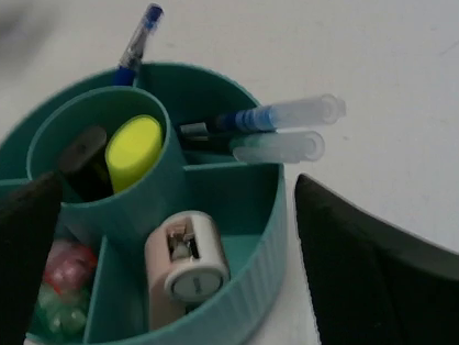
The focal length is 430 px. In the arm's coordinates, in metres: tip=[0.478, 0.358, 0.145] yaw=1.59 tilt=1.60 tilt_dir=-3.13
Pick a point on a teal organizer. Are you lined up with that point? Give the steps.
Teal organizer: pixel (242, 193)
Going straight down, the gripper lands at: (193, 226)
Gap right in the image ≈ 0.020 m
Gap up in the image ≈ 0.030 m
Image right, in the arm's axes = (cos(yaw), sin(yaw)) = (cos(1.59), sin(1.59)) = (-0.019, 1.000)
Image up, in the arm's axes = (-sin(yaw), cos(yaw)) = (-1.000, -0.019)
Move = gap right × image right + gap up × image up = 0.020 × (-0.019, 1.000) + 0.030 × (-1.000, -0.019) = (-0.030, 0.019) m
New position = tip + move = (0.478, 0.358) + (-0.030, 0.019) = (0.448, 0.377) m
Distance to move = √((-0.030)² + 0.019²) = 0.036 m
Lined up (within 0.02 m)? 0.036 ≥ 0.02, so no
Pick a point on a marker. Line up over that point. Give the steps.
Marker: pixel (317, 110)
Going straight down, the gripper lands at: (193, 226)
Gap right in the image ≈ 0.053 m
Gap up in the image ≈ 0.027 m
Image right, in the arm's axes = (cos(yaw), sin(yaw)) = (cos(1.59), sin(1.59)) = (-0.019, 1.000)
Image up, in the arm's axes = (-sin(yaw), cos(yaw)) = (-1.000, -0.019)
Move = gap right × image right + gap up × image up = 0.053 × (-0.019, 1.000) + 0.027 × (-1.000, -0.019) = (-0.028, 0.052) m
New position = tip + move = (0.478, 0.358) + (-0.028, 0.052) = (0.450, 0.410) m
Distance to move = √((-0.028)² + 0.052²) = 0.059 m
Lined up already (within 0.02 m)? 0.059 ≥ 0.02, so no
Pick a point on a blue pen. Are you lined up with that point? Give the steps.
Blue pen: pixel (130, 64)
Going straight down, the gripper lands at: (193, 226)
Gap right in the image ≈ -0.033 m
Gap up in the image ≈ 0.095 m
Image right, in the arm's axes = (cos(yaw), sin(yaw)) = (cos(1.59), sin(1.59)) = (-0.019, 1.000)
Image up, in the arm's axes = (-sin(yaw), cos(yaw)) = (-1.000, -0.019)
Move = gap right × image right + gap up × image up = -0.033 × (-0.019, 1.000) + 0.095 × (-1.000, -0.019) = (-0.094, -0.035) m
New position = tip + move = (0.478, 0.358) + (-0.094, -0.035) = (0.384, 0.323) m
Distance to move = √((-0.094)² + (-0.035)²) = 0.100 m
Lined up (within 0.02 m)? 0.100 ≥ 0.02, so no
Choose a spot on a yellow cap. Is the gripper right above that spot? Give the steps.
Yellow cap: pixel (134, 146)
Going straight down, the gripper lands at: (193, 226)
Gap right in the image ≈ -0.015 m
Gap up in the image ≈ 0.015 m
Image right, in the arm's axes = (cos(yaw), sin(yaw)) = (cos(1.59), sin(1.59)) = (-0.019, 1.000)
Image up, in the arm's axes = (-sin(yaw), cos(yaw)) = (-1.000, -0.019)
Move = gap right × image right + gap up × image up = -0.015 × (-0.019, 1.000) + 0.015 × (-1.000, -0.019) = (-0.015, -0.015) m
New position = tip + move = (0.478, 0.358) + (-0.015, -0.015) = (0.463, 0.343) m
Distance to move = √((-0.015)² + (-0.015)²) = 0.021 m
Lined up (within 0.02 m)? 0.021 ≥ 0.02, so no
